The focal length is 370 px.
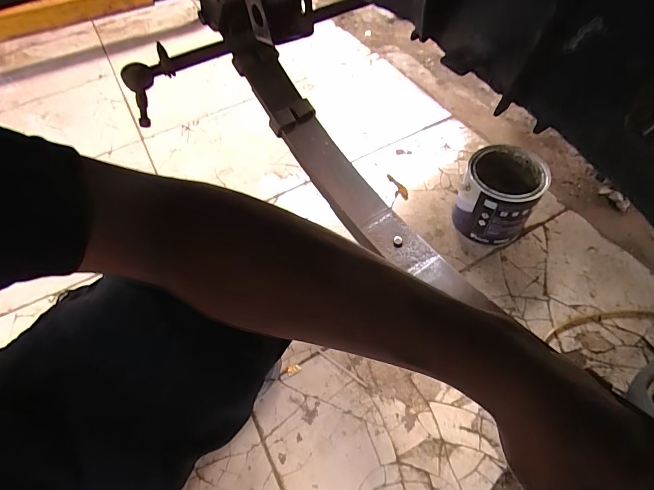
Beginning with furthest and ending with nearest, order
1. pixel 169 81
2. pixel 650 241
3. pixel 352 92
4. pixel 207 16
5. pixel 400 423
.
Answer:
pixel 169 81 > pixel 352 92 > pixel 650 241 > pixel 400 423 > pixel 207 16

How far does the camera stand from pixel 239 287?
0.248 meters

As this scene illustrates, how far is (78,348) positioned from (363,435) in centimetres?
46.3

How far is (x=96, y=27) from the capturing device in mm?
1206

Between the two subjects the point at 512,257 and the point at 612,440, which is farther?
the point at 512,257

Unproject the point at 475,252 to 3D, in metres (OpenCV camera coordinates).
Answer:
(0.319, 0.016, 0.785)

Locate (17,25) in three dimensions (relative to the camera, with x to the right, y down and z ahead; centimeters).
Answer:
(-84.2, -59.9, 101.6)

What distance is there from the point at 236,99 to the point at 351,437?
957 millimetres

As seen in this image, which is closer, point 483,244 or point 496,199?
point 496,199

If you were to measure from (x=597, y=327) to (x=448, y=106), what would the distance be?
661mm

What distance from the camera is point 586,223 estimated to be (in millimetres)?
773

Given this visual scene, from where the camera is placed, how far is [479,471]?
1.887ft

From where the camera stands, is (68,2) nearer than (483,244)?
No

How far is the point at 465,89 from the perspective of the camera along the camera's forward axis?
104.0 cm

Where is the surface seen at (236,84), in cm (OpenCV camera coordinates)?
(-26.0, -46.1, 105.9)

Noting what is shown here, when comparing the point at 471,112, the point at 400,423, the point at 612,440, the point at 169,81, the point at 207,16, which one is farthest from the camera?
the point at 169,81

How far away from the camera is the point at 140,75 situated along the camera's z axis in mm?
525

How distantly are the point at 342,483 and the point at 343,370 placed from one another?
0.172m

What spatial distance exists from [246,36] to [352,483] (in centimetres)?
68.7

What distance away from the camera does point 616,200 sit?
783mm

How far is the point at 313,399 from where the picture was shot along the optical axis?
644 mm

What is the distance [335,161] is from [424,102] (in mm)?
638

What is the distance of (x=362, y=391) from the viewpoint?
0.648 m
